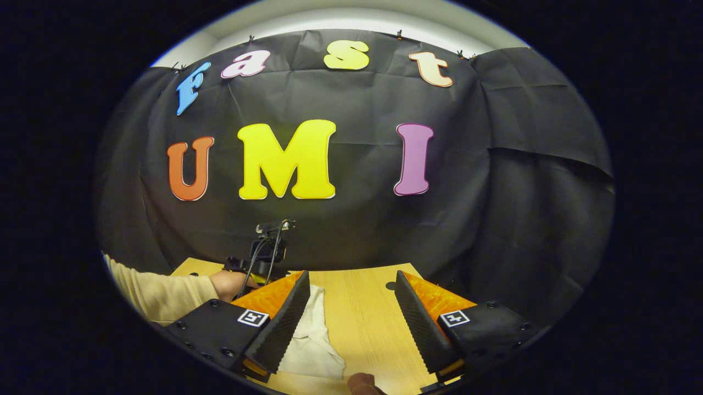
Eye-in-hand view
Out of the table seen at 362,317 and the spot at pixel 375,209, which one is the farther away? the spot at pixel 375,209
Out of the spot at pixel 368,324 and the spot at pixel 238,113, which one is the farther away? the spot at pixel 238,113
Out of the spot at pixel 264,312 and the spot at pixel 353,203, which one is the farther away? the spot at pixel 353,203
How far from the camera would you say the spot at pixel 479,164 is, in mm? 697 millimetres
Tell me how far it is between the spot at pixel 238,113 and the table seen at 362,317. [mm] 949 millimetres
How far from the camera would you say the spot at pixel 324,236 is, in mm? 676 millimetres
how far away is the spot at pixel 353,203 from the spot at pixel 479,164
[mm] 671 millimetres
